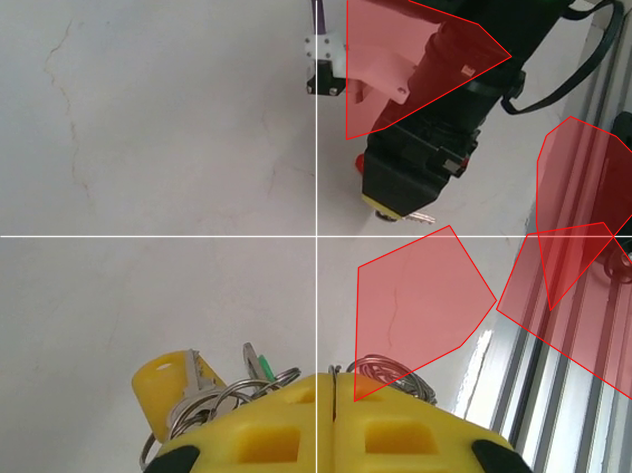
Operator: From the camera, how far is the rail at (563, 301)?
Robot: 36.9 cm
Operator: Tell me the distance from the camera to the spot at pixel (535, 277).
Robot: 37.7 cm
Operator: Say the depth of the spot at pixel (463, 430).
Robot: 6.7 cm
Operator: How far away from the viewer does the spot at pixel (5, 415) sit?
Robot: 28.5 cm
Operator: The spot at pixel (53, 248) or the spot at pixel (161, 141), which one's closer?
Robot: the spot at pixel (53, 248)
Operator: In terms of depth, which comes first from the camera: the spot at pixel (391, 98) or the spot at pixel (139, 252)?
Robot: the spot at pixel (391, 98)
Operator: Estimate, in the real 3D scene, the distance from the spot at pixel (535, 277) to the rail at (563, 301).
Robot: 3.0 cm
